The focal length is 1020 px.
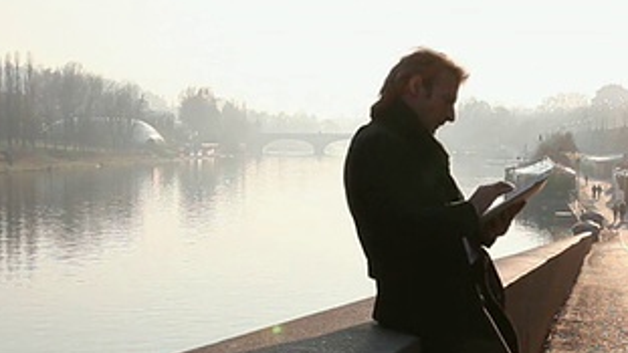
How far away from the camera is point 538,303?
8.58m

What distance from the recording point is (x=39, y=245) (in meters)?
52.4

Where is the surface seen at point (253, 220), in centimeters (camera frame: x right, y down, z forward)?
(-428, 318, 7273)

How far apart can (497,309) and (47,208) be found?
72767 mm

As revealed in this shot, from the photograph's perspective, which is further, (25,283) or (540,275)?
(25,283)

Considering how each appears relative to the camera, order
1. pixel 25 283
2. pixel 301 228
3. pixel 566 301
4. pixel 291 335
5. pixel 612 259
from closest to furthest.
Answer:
pixel 291 335 → pixel 566 301 → pixel 612 259 → pixel 25 283 → pixel 301 228

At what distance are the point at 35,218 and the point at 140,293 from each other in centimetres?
2993

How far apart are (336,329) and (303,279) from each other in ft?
132

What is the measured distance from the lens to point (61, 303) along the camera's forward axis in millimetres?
36131

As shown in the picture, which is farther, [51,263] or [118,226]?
[118,226]

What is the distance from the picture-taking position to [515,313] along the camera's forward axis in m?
6.80

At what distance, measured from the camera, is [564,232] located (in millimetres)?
75738

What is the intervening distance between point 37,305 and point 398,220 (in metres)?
33.8

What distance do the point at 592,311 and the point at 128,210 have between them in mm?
64931

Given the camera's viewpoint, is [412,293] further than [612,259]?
No

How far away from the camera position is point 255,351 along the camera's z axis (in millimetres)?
3367

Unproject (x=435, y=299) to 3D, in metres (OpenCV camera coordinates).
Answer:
(0.42, 0.42, 3.47)

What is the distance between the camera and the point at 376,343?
337 centimetres

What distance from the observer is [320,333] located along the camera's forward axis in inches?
152

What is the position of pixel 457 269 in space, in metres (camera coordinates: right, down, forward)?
(0.49, 0.32, 3.43)

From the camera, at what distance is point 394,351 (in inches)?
127

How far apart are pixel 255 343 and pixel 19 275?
40683 mm

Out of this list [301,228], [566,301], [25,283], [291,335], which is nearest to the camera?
[291,335]
